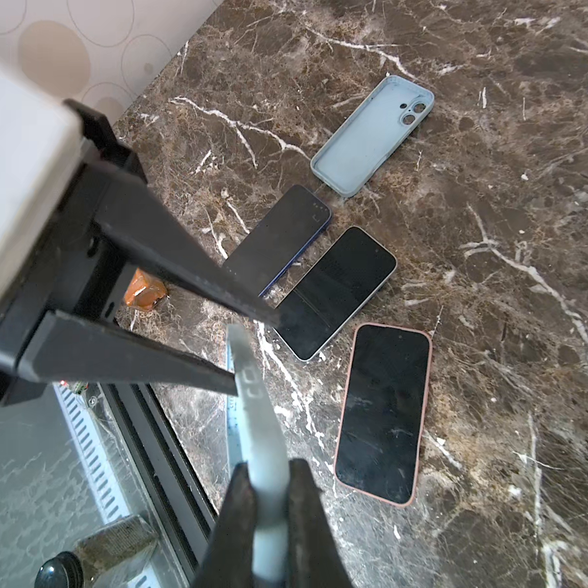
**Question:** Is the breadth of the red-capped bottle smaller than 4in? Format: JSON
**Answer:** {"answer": null}

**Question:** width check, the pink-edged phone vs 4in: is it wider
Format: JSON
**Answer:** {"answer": false}

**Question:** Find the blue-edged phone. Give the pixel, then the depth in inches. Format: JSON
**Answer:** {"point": [280, 238], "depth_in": 16.1}

